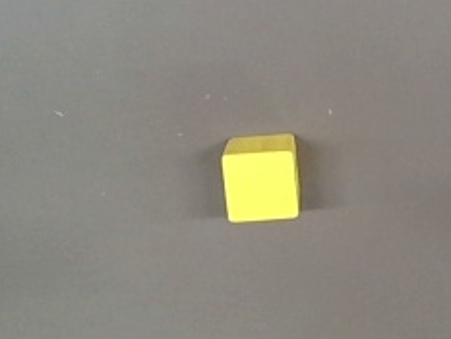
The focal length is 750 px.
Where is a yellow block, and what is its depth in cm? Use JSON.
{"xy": [260, 161], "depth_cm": 51.0}
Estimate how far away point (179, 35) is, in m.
0.546
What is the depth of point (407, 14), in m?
0.545
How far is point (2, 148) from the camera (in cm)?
56.1
